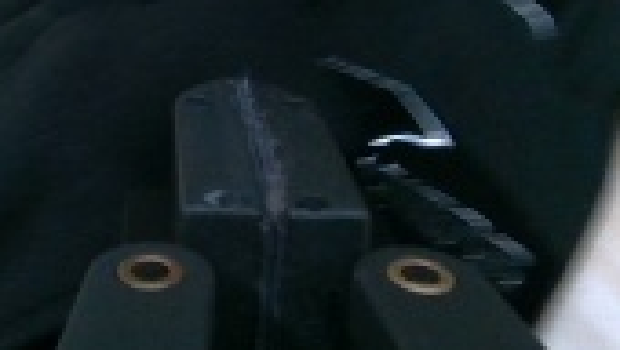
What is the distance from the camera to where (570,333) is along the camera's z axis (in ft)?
0.396

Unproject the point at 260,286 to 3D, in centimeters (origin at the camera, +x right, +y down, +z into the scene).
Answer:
(-0.5, 1.0, 7.7)

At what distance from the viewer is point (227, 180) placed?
3.11 inches

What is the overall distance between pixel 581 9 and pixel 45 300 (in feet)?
0.285

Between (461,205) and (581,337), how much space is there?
0.032m

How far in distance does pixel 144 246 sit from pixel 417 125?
4.9cm

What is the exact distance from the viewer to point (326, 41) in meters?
0.115

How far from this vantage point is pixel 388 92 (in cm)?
11.1

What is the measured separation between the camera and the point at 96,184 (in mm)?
95

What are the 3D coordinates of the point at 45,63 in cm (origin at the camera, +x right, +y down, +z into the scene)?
(-3.5, -1.5, 10.1)

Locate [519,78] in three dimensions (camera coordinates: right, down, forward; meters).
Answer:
(0.028, -0.014, 0.114)

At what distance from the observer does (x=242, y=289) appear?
3.01 inches

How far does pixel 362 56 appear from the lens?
0.114m

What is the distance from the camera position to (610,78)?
0.123 m

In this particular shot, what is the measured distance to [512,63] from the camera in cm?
11.5

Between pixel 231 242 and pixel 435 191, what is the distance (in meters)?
0.039

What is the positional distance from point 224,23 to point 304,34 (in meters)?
0.012
